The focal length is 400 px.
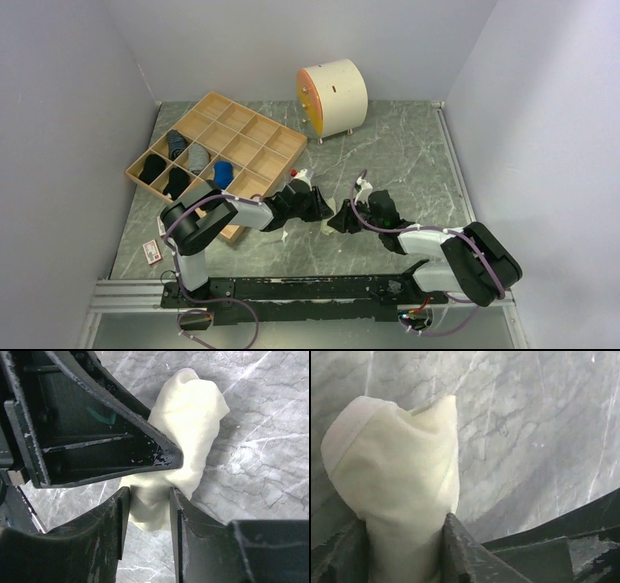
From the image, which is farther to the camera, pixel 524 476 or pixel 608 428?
pixel 608 428

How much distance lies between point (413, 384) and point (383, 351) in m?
0.019

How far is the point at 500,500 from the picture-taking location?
0.221 meters

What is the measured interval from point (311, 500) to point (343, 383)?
0.041m

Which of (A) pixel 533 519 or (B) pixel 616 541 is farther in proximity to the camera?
(A) pixel 533 519

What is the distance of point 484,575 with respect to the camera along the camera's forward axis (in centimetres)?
8.7

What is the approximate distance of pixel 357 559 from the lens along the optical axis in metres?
0.109

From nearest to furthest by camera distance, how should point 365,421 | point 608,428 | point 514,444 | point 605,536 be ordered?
point 365,421, point 605,536, point 514,444, point 608,428

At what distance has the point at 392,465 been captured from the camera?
12.3 centimetres

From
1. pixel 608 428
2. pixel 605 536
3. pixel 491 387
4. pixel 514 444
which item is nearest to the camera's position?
pixel 605 536

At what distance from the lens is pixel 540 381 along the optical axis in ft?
0.761

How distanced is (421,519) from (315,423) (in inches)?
1.86

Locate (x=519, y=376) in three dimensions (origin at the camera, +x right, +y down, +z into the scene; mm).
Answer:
(28, -48, 214)

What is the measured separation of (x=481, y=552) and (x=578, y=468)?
8.06 inches

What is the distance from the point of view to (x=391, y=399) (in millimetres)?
149

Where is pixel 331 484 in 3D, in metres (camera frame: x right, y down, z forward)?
(-0.047, 0.006, 0.135)

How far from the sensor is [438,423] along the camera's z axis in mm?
130

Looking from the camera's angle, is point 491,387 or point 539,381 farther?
point 539,381

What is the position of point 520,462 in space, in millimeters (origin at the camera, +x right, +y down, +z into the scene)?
(30, -3, 230)

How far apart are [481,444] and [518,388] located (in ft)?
0.131

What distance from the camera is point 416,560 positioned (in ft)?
0.437

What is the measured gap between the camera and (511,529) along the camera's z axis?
0.235m

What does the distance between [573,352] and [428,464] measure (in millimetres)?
165
